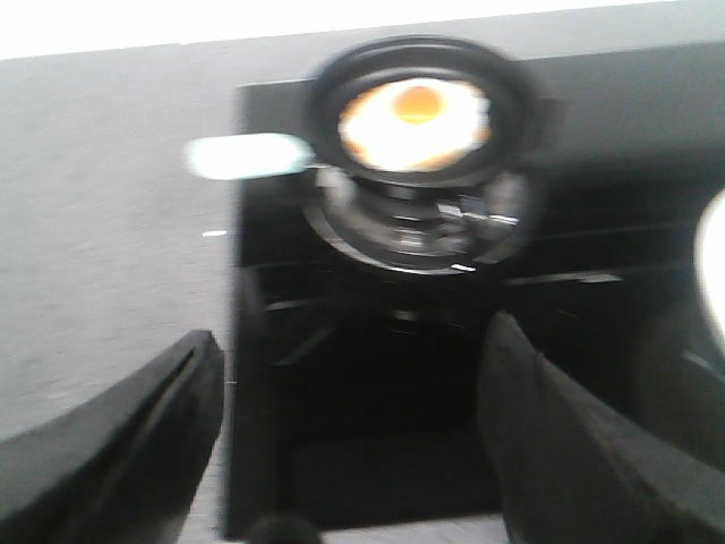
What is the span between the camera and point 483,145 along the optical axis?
371 mm

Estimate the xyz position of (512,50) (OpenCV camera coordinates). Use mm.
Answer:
(154, -202, 576)

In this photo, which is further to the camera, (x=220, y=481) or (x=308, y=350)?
(x=308, y=350)

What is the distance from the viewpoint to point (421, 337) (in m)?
0.352

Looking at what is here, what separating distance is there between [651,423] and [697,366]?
51 mm

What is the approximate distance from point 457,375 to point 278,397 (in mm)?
107

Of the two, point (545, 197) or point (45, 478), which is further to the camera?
point (545, 197)

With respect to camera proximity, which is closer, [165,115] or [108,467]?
[108,467]

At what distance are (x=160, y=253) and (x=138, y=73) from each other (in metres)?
0.256

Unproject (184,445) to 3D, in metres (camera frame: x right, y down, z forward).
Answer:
(-0.030, 0.034, 0.095)

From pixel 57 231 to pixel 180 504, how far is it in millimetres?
396

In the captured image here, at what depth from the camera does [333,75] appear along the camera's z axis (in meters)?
0.406

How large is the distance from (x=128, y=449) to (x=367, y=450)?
249mm

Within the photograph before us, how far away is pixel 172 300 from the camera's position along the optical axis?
15.04 inches

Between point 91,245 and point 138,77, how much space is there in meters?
0.227

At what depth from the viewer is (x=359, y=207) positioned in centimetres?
41.0

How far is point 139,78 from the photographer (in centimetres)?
56.6

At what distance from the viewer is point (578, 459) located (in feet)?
0.262

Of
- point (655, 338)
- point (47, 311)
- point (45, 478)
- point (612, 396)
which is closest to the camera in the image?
point (45, 478)

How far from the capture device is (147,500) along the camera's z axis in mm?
82

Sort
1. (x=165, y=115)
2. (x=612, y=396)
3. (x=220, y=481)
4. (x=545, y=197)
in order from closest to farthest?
(x=220, y=481) → (x=612, y=396) → (x=545, y=197) → (x=165, y=115)

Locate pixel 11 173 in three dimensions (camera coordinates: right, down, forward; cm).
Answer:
(-30.0, -6.2, 47.8)

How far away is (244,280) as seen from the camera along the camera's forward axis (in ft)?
1.276
